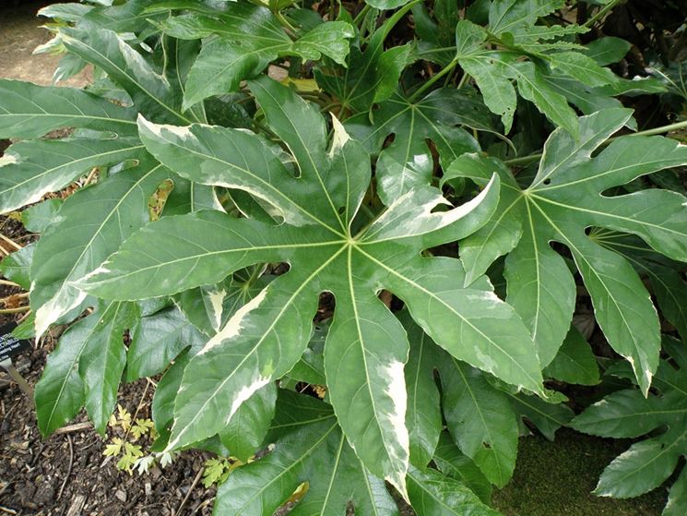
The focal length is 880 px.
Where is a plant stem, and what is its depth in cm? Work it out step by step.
Location: (434, 79)
Edge pixels: (409, 100), (457, 60)
Size in pixels = √((457 - 409)² + (100 - 60)²) = 62 px
Physical size ≈ 5.0 cm
Depth = focal length × physical size / size in pixels = 880 × 5.0 / 62 = 71.0 cm
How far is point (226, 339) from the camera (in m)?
0.610
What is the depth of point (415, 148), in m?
0.717
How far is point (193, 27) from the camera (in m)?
0.636
